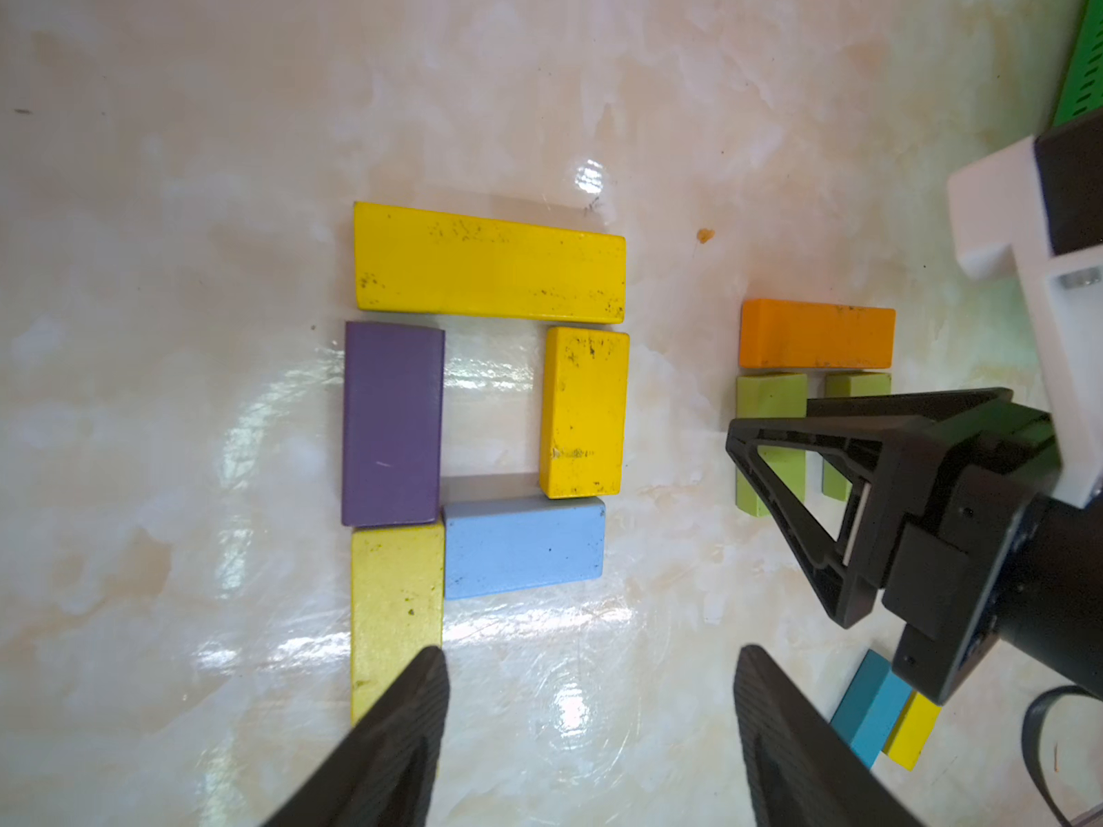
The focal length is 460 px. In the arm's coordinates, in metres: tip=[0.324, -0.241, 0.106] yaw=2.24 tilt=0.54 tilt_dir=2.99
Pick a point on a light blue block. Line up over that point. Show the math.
Light blue block: at (532, 541)
Where the gripper would land: (509, 533)
Gap right in the image ≈ 0.009 m
Gap up in the image ≈ -0.005 m
Image right, in the arm's axes = (cos(yaw), sin(yaw)) = (cos(2.24), sin(2.24)) = (-0.620, 0.784)
Image up, in the arm's axes = (-sin(yaw), cos(yaw)) = (-0.784, -0.620)
Move = gap right × image right + gap up × image up = 0.009 × (-0.620, 0.784) + (-0.005) × (-0.784, -0.620) = (-0.002, 0.010) m
New position = tip + move = (0.324, -0.241) + (-0.002, 0.010) = (0.322, -0.231) m
Distance to move = √((-0.002)² + 0.010²) = 0.010 m
Already lined up (within 0.02 m)? 0.010 < 0.02, so yes
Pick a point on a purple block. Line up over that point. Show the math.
Purple block: at (394, 354)
Where the gripper would land: (509, 533)
Gap right in the image ≈ -0.035 m
Gap up in the image ≈ 0.059 m
Image right, in the arm's axes = (cos(yaw), sin(yaw)) = (cos(2.24), sin(2.24)) = (-0.620, 0.784)
Image up, in the arm's axes = (-sin(yaw), cos(yaw)) = (-0.784, -0.620)
Move = gap right × image right + gap up × image up = -0.035 × (-0.620, 0.784) + 0.059 × (-0.784, -0.620) = (-0.025, -0.064) m
New position = tip + move = (0.324, -0.241) + (-0.025, -0.064) = (0.299, -0.305) m
Distance to move = √((-0.025)² + (-0.064)²) = 0.069 m
Already lined up (within 0.02 m)? 0.069 ≥ 0.02, so no
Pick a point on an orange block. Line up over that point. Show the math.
Orange block: at (794, 334)
Where the gripper would land: (509, 533)
Gap right in the image ≈ 0.131 m
Gap up in the image ≈ 0.067 m
Image right, in the arm's axes = (cos(yaw), sin(yaw)) = (cos(2.24), sin(2.24)) = (-0.620, 0.784)
Image up, in the arm's axes = (-sin(yaw), cos(yaw)) = (-0.784, -0.620)
Move = gap right × image right + gap up × image up = 0.131 × (-0.620, 0.784) + 0.067 × (-0.784, -0.620) = (-0.134, 0.061) m
New position = tip + move = (0.324, -0.241) + (-0.134, 0.061) = (0.190, -0.180) m
Distance to move = √((-0.134)² + 0.061²) = 0.147 m
Already lined up (within 0.02 m)? 0.147 ≥ 0.02, so no
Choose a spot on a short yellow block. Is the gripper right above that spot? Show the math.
Short yellow block: at (583, 420)
Where the gripper would land: (509, 533)
Gap right in the image ≈ 0.029 m
Gap up in the image ≈ 0.036 m
Image right, in the arm's axes = (cos(yaw), sin(yaw)) = (cos(2.24), sin(2.24)) = (-0.620, 0.784)
Image up, in the arm's axes = (-sin(yaw), cos(yaw)) = (-0.784, -0.620)
Move = gap right × image right + gap up × image up = 0.029 × (-0.620, 0.784) + 0.036 × (-0.784, -0.620) = (-0.046, 0.000) m
New position = tip + move = (0.324, -0.241) + (-0.046, 0.000) = (0.278, -0.241) m
Distance to move = √((-0.046)² + 0.000²) = 0.046 m
Lined up (within 0.02 m)? 0.046 ≥ 0.02, so no
